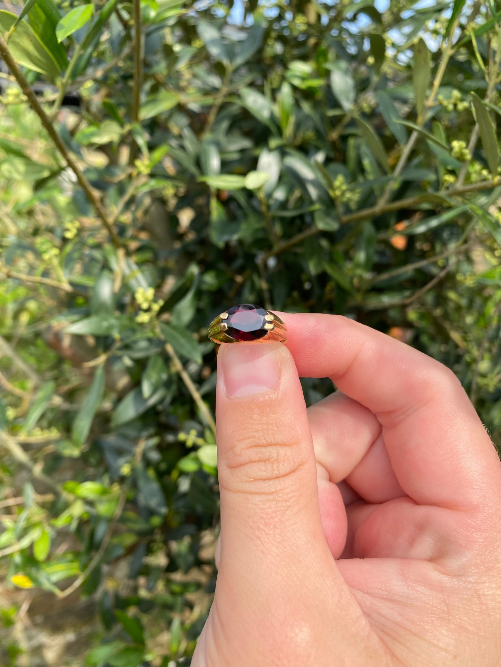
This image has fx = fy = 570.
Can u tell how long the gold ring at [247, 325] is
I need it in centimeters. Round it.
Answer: Estimated 2 centimeters.
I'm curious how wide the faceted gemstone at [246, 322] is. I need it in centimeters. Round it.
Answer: Something like 1 centimeter.
